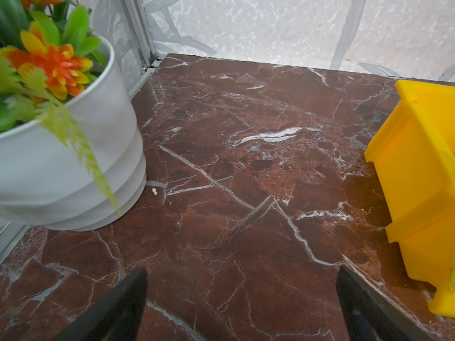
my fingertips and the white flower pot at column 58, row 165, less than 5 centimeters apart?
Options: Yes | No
No

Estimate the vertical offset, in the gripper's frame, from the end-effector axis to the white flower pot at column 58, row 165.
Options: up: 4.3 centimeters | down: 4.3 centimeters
up: 4.3 centimeters

